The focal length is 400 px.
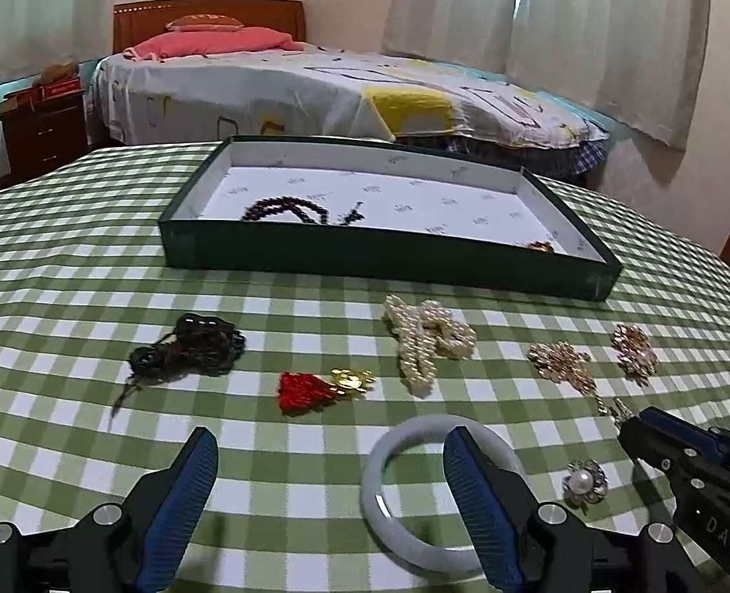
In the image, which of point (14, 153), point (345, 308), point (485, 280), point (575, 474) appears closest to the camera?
point (575, 474)

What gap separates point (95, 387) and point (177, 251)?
105mm

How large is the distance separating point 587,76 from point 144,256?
1.795m

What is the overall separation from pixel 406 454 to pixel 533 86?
1.911 m

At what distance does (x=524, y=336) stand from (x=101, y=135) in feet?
8.267

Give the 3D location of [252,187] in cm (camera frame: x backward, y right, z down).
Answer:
(-35.3, -10.2, -10.2)

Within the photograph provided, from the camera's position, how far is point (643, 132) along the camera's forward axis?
1.287 meters

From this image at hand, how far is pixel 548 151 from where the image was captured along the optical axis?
3.599ft

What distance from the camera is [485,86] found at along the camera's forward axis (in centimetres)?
128.5

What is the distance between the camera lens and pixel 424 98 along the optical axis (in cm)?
64.7

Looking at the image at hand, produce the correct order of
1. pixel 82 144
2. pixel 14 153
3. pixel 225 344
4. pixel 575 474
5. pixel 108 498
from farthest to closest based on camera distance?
pixel 82 144
pixel 14 153
pixel 225 344
pixel 575 474
pixel 108 498

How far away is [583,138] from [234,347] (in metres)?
1.574

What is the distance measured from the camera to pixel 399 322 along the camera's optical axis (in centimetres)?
21.3

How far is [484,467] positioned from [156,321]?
182mm

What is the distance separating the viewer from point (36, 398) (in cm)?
14.2

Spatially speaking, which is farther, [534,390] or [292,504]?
[534,390]

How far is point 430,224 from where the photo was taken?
0.333m

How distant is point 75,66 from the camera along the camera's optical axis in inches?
54.69

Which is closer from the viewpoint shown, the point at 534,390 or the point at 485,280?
the point at 534,390

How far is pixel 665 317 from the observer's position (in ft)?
0.942

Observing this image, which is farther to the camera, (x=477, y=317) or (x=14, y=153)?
(x=14, y=153)

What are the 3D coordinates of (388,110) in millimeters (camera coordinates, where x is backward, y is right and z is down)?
(-601, 42, -302)

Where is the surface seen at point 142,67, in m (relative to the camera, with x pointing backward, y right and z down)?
(-1.184, -0.820, -0.909)
